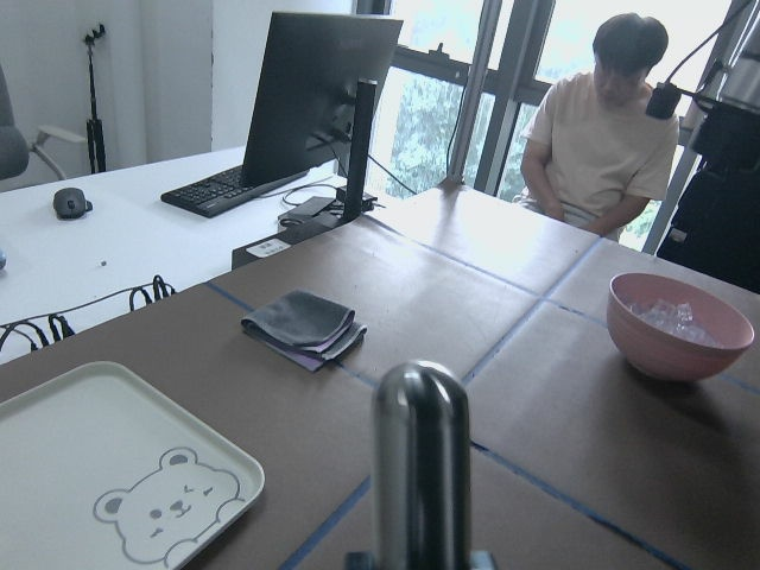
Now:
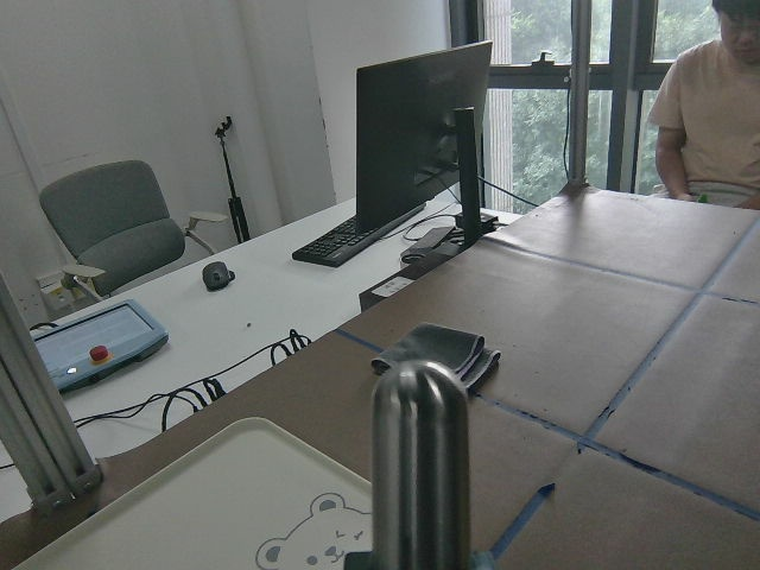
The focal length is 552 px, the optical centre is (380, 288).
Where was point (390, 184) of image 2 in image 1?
[280, 144]
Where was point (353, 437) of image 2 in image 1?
[213, 394]
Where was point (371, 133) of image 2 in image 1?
[270, 88]
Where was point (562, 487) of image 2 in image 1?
hidden
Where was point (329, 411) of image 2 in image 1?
[191, 365]
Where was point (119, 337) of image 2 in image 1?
out of view
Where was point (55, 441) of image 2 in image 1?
out of view
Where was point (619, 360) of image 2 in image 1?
[468, 349]
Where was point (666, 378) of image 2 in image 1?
[505, 370]
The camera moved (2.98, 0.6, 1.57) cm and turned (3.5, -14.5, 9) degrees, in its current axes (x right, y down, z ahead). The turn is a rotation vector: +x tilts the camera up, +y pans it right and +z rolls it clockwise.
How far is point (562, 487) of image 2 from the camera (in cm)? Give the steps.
Same point in image 1: hidden, so can't triangulate
Estimated depth ≈ 57.8 cm
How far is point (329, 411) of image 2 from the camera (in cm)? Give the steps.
Same point in image 1: (191, 365)
Lens distortion: small
Without the rotation = (191, 365) rotated by (-3.5, 14.5, -9) degrees = (352, 412)
Disparity in x = 352 − 329 = 23 px
Pixels from centre = 352 − 380 = -28 px
Depth = (focal length × move right − pixels from centre × move ahead) / disparity = (552 × 2.98 − (-28) × 1.57) / 23 = (1644.96 − (-43.96)) / 23 = 1688.92 / 23 = 73.4 cm
